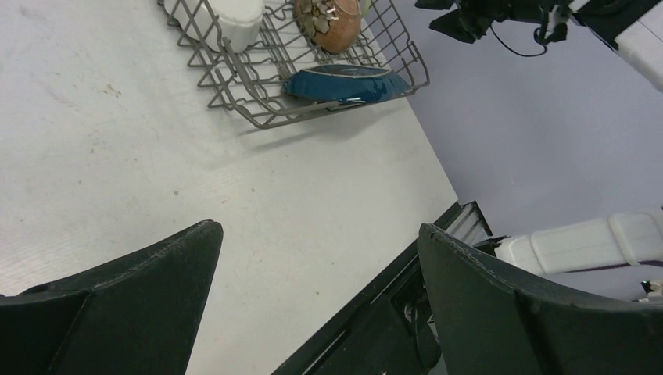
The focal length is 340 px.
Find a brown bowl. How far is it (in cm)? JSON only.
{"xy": [327, 17], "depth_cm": 56.8}
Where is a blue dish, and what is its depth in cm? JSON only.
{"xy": [349, 83], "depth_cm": 48.0}
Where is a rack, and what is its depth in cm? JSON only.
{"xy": [274, 58], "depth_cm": 52.9}
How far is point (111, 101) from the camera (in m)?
0.352
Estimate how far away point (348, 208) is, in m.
0.529
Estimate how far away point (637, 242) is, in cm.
36.5
